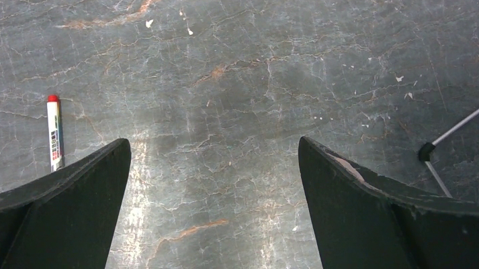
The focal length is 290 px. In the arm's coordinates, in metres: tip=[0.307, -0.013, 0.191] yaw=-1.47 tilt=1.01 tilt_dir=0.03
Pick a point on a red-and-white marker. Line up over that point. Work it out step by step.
Red-and-white marker: pixel (52, 108)
Going straight down, the gripper lands at: (196, 145)
Gap right in the picture ≈ -0.152 m
Gap up in the picture ≈ 0.039 m
Picture right, in the arm's axes = (cos(yaw), sin(yaw)) = (cos(-1.47), sin(-1.47)) = (0.101, -0.995)
Picture up, in the arm's axes = (-sin(yaw), cos(yaw)) = (0.995, 0.101)
Move = gap right · picture right + gap up · picture up = -0.152 · (0.101, -0.995) + 0.039 · (0.995, 0.101) = (0.023, 0.155) m
Goal = tip + move = (0.307, -0.013) + (0.023, 0.155) = (0.330, 0.142) m
Length of the move = √(0.023² + 0.155²) = 0.157 m
Lined up before moving (within 0.02 m)? 0.157 ≥ 0.02, so no
